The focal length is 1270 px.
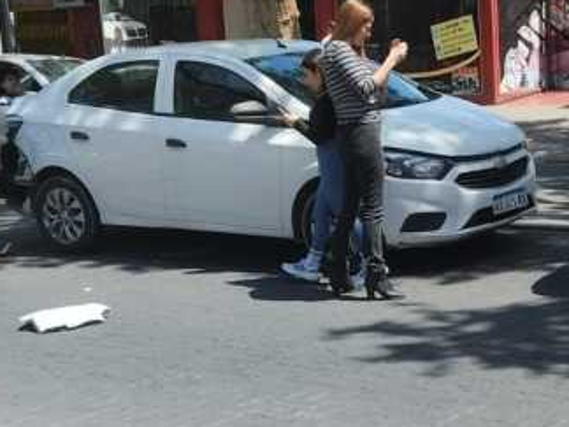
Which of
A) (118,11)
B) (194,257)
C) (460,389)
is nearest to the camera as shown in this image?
(460,389)

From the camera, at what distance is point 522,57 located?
22.4 m

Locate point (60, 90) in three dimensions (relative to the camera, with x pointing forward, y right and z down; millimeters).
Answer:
(10331, -1738, -971)

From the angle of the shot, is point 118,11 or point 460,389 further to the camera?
point 118,11

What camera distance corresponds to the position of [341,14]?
24.9 feet

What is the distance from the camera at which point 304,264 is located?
27.2ft

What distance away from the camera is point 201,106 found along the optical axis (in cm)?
930

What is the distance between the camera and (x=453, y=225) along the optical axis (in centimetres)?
822

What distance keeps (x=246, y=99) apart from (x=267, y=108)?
306 millimetres

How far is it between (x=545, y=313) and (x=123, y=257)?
155 inches

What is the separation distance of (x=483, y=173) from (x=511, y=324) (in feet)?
5.27

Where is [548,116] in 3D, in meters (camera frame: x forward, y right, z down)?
(19.03, 4.01, -1.47)

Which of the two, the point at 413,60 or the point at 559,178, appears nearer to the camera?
the point at 559,178

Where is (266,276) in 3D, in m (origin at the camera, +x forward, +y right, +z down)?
(8.84, -0.12, 0.43)

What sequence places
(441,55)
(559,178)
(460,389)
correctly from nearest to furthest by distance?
(460,389) < (559,178) < (441,55)

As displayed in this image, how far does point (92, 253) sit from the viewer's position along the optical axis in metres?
10.2

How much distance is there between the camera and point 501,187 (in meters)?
8.47

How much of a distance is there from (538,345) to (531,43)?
16851 millimetres

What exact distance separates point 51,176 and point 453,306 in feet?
13.1

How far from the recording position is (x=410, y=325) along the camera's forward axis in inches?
281

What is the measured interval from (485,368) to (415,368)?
351mm

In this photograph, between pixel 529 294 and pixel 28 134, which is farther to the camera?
pixel 28 134

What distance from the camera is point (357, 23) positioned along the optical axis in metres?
7.53
